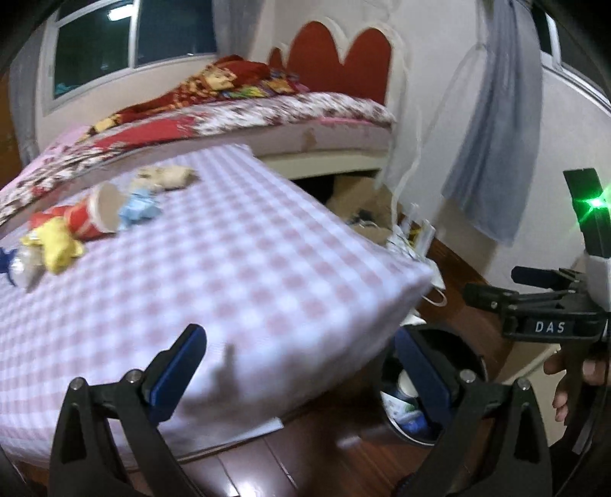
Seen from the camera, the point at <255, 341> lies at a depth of 5.8 inches.
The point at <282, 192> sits 12.2 inches from the camera.
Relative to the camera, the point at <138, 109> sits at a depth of 38.7 inches.
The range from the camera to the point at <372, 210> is 40.8 inches.
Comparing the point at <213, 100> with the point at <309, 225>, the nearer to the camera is the point at <309, 225>.
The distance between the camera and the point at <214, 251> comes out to 8.5 inches.
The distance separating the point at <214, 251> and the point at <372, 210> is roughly 37.3 inches.
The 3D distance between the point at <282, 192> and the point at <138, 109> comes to 58.3 inches.
